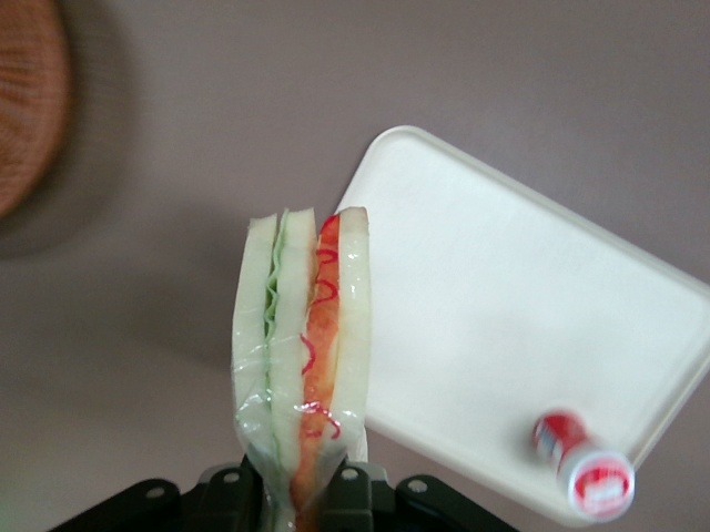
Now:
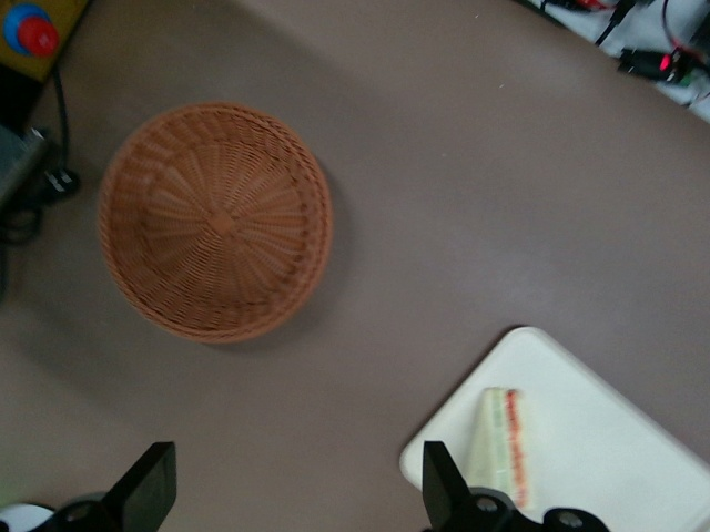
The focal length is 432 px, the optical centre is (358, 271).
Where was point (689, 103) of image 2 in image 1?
out of view
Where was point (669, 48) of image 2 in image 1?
out of view
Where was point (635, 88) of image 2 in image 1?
out of view
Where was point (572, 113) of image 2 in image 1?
out of view
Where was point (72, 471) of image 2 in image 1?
out of view
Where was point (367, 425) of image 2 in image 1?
[199, 319]
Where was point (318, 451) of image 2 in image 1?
[145, 368]
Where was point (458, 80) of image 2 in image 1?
out of view
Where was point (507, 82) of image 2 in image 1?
out of view
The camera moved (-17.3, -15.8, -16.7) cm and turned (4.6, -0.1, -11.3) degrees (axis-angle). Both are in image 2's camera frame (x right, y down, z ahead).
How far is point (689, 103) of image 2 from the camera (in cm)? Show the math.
In image 1: out of view, so can't triangulate
Depth: about 52.6 cm
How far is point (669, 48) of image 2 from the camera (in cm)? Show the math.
In image 1: out of view, so can't triangulate
Depth: about 50.8 cm
